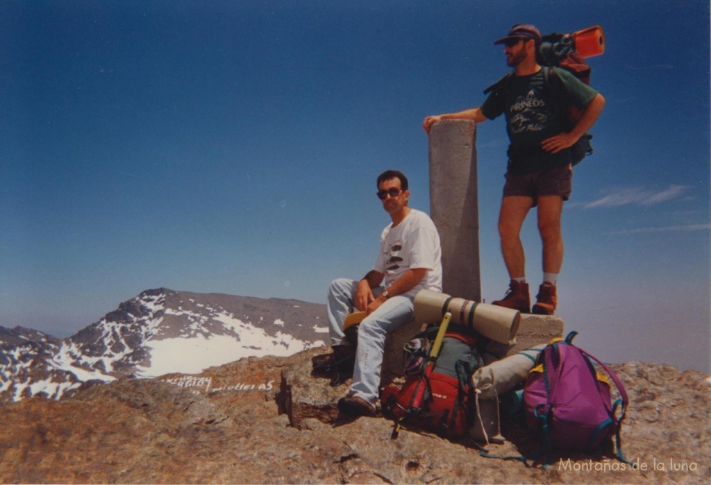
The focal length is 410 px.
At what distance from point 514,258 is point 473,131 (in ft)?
7.21

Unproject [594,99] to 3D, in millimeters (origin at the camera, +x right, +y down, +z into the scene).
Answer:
(3175, -1904, 5414)

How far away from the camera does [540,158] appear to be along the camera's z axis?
5.73 meters

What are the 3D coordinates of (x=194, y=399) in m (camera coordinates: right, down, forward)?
(-1.95, 1.90, 4.93)

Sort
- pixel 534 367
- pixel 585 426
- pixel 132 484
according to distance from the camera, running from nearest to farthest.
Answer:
pixel 132 484, pixel 585 426, pixel 534 367

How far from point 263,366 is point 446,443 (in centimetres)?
632

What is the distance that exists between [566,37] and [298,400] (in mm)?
6408

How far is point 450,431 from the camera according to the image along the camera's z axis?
4438 mm

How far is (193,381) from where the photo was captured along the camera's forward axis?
31.5 feet

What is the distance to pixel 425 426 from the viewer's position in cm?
453

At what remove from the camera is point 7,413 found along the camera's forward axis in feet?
12.9

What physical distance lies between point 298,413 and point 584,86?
5.79 metres

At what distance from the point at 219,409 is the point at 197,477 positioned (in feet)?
6.09

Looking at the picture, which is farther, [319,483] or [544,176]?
[544,176]

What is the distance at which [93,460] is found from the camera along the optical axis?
3.23 metres

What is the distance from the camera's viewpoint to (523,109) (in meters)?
5.79

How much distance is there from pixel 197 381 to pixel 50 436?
20.8ft

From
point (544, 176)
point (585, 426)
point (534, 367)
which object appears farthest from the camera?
point (544, 176)

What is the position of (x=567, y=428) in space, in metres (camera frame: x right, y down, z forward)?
(2.11, 1.85, 4.04)

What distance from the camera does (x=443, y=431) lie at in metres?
4.45

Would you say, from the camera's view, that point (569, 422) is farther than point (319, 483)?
Yes

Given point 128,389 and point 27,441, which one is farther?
point 128,389

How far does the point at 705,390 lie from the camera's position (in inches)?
227
